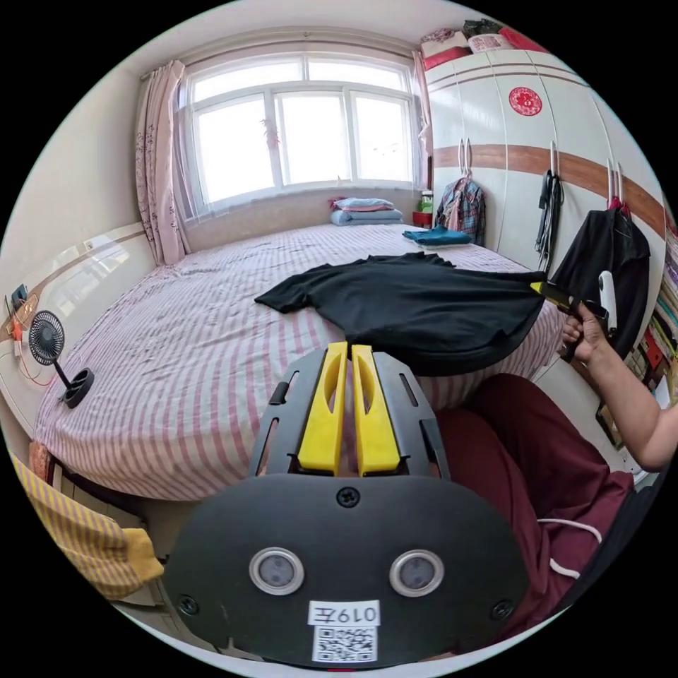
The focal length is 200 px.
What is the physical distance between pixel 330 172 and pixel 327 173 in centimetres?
4.9

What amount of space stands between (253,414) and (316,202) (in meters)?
2.515

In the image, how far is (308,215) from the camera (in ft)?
6.892

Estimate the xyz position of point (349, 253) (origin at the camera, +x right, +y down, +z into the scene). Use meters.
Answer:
(0.042, -0.505, 1.044)

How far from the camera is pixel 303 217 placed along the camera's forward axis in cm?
210.6

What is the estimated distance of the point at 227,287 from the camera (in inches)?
33.31

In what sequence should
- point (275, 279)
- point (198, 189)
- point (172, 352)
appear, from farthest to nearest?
point (198, 189) > point (275, 279) > point (172, 352)

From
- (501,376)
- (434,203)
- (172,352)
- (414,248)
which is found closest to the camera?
(501,376)

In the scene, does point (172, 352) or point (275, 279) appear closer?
point (172, 352)

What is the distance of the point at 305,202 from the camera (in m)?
2.010

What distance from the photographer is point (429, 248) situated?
1060 mm

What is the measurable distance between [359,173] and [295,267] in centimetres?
238.1

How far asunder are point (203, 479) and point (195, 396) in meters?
0.185

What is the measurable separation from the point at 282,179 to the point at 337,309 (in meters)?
2.537

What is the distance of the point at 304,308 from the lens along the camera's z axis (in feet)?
2.022

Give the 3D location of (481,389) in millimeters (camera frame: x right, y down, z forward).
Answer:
(335, 110, 405)

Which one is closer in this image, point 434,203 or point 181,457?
point 181,457

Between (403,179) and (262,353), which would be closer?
(262,353)

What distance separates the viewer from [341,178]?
6.972ft

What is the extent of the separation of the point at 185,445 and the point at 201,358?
24.9cm

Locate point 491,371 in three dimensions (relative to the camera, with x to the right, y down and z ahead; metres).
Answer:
(0.379, 0.069, 0.421)

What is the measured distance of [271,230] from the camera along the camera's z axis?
207.5cm

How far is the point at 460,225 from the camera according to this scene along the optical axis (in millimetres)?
1626
